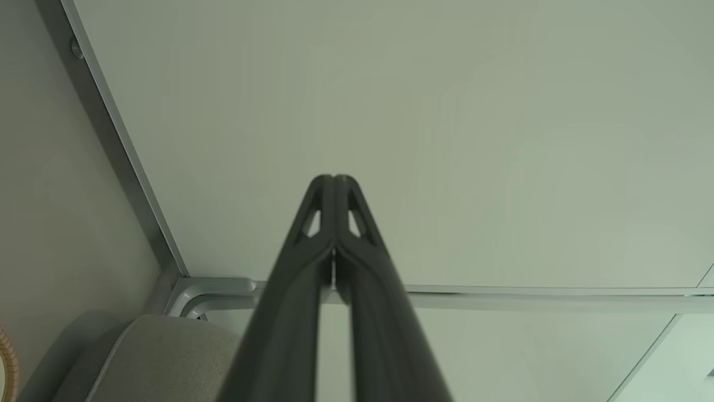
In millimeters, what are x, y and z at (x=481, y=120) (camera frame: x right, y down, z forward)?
(192, -126, 605)

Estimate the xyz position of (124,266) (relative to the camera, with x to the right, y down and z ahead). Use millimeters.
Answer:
(-470, 134, 753)

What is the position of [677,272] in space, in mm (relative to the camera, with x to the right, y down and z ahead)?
(636, 141, 813)

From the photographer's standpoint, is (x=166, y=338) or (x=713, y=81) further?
(x=166, y=338)

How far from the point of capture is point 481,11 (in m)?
0.503

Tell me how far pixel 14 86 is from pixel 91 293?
372 millimetres

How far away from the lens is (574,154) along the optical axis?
63.6 centimetres

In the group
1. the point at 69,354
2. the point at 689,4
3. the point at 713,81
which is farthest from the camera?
the point at 69,354

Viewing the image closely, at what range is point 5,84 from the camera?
0.470m

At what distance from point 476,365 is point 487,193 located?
0.570 metres

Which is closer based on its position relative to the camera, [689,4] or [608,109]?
[689,4]

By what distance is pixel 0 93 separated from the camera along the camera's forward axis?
1.515 feet

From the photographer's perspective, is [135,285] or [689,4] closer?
[689,4]

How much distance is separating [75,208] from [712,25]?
0.978 meters

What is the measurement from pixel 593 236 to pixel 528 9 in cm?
45.4

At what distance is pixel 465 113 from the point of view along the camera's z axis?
0.602m

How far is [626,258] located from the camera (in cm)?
79.0

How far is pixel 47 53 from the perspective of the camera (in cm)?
53.6

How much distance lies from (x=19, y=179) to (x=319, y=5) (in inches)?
19.50

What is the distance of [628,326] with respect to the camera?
90.4 centimetres

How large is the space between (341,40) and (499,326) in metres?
0.754

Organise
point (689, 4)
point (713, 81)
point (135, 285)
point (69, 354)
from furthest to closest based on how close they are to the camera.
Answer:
point (135, 285) → point (69, 354) → point (713, 81) → point (689, 4)

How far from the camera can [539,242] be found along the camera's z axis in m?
0.770
